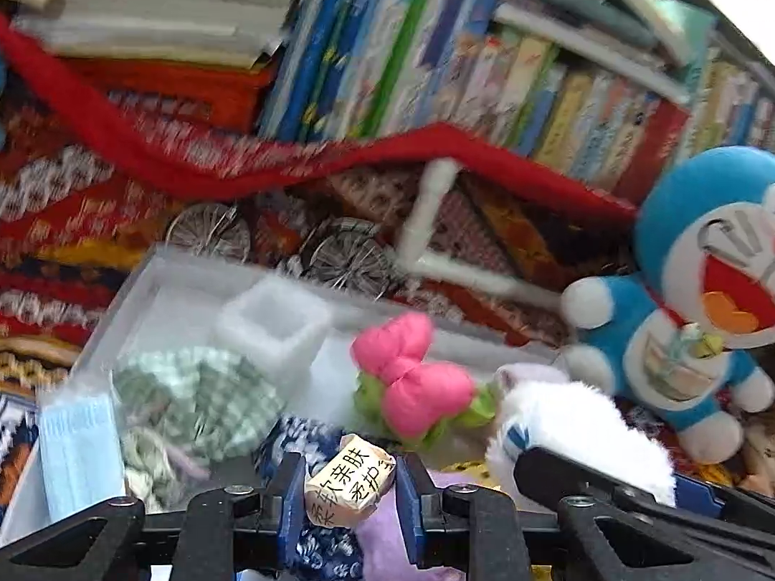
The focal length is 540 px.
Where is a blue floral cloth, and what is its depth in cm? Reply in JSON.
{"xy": [326, 549], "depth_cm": 22.1}
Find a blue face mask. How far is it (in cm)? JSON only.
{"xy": [80, 452], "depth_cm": 20.4}
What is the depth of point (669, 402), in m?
0.38
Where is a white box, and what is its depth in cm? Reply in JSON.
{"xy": [158, 280], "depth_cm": 33.3}
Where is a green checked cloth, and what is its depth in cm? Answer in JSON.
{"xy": [197, 398], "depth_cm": 23.2}
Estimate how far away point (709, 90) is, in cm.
41.8
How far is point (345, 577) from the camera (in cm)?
21.6
